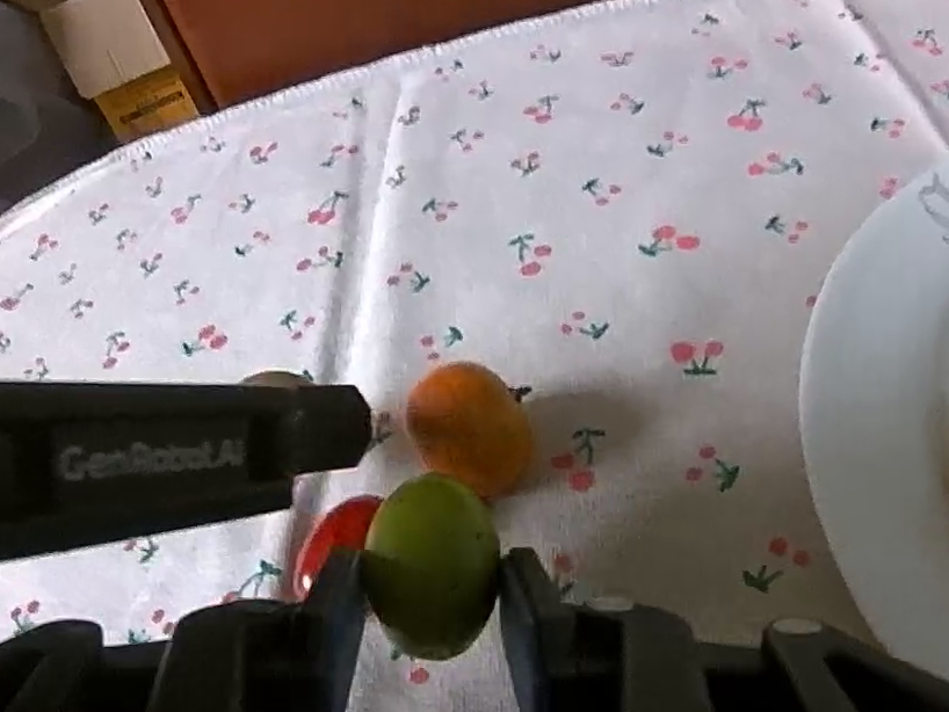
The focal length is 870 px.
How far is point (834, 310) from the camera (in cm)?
19.3
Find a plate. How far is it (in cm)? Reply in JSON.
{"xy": [879, 327], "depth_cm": 18.8}
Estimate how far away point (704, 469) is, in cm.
19.5
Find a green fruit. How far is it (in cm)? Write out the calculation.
Pixel: (433, 565)
Opposite edges: (420, 659), (438, 476)
Span in the image = √((438 - 420)² + (659 - 476)²) = 184 px
Actual span ≈ 3.0 cm
Distance = focal length × actual span / span in the image = 870 × 3.0 / 184 = 14.2 cm
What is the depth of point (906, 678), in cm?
7.1
